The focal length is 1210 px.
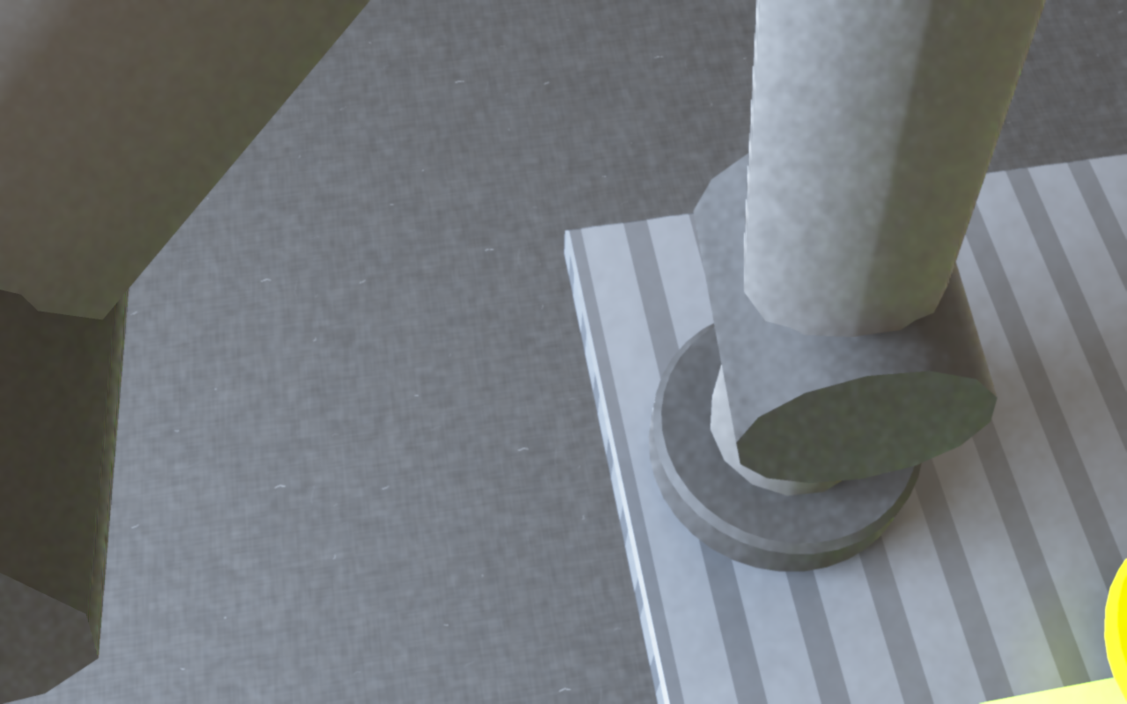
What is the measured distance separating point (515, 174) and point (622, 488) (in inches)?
42.45

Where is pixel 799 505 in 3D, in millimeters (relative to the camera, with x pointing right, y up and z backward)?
(116, -75, -592)

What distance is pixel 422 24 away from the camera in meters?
1.788

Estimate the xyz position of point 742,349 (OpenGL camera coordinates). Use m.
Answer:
(0.072, 0.001, -0.483)

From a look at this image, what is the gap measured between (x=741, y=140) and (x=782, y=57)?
4.515 ft

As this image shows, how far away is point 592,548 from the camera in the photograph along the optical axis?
1.404 meters

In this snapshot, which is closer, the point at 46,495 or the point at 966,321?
the point at 46,495

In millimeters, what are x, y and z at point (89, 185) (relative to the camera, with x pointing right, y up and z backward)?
(-65, 23, -166)

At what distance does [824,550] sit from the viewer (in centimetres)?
58.4

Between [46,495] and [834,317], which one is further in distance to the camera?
[834,317]

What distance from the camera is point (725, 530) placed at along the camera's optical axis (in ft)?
1.928

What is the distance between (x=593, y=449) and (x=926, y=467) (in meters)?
0.841

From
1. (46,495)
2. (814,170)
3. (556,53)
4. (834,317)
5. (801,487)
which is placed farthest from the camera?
(556,53)

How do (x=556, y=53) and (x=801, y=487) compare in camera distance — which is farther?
(x=556, y=53)

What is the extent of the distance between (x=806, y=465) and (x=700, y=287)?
197 mm

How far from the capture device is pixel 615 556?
1400 millimetres

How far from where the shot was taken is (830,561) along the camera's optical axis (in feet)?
1.974

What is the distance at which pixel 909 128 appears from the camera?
344 millimetres

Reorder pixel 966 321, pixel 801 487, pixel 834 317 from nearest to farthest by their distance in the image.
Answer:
pixel 834 317 → pixel 966 321 → pixel 801 487

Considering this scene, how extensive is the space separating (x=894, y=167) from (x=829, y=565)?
29.9cm

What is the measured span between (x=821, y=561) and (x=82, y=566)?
47.3 cm

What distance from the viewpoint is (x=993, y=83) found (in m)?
0.338

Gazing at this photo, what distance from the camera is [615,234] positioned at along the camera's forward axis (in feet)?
2.324
